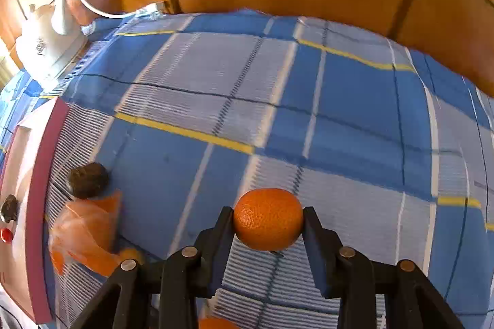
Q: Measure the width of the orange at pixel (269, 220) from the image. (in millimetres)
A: 37 mm
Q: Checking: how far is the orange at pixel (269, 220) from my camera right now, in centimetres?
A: 10.2 cm
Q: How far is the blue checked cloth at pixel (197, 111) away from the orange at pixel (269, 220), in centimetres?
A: 13.2 cm
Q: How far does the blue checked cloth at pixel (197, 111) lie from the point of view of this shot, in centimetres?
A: 18.8 cm
